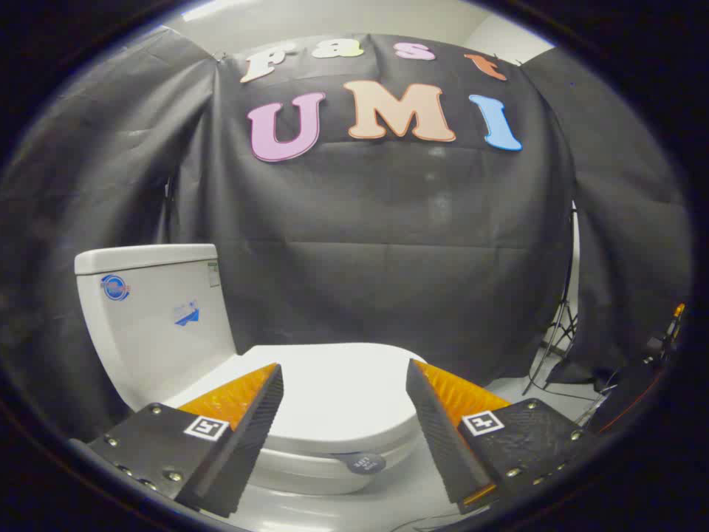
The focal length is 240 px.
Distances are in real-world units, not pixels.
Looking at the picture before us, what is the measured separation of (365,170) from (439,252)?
1.188ft

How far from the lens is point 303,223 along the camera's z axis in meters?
0.725

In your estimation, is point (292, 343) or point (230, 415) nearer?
point (230, 415)

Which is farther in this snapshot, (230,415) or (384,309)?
(384,309)

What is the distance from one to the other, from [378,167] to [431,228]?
27.0 cm

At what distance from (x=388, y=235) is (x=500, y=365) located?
661 mm

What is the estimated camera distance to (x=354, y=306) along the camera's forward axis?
721 millimetres

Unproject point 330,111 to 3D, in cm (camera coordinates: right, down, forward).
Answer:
(-7.6, -61.7, 67.8)

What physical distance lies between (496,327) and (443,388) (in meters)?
0.718

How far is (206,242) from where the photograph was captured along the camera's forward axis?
2.468ft

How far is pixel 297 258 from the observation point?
2.413 feet

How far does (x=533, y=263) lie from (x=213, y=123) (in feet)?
4.412

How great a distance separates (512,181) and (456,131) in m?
0.267

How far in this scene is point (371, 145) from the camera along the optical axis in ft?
2.250

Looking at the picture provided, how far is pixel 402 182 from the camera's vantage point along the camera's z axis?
0.688 meters

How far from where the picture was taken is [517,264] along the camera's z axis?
25.55 inches

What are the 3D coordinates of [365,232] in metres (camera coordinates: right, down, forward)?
(0.032, -0.114, 0.708)

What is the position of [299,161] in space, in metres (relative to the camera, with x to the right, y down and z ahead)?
(-0.177, -0.397, 0.716)

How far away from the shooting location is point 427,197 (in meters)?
0.682

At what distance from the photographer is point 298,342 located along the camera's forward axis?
2.476 feet

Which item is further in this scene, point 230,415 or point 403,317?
point 403,317
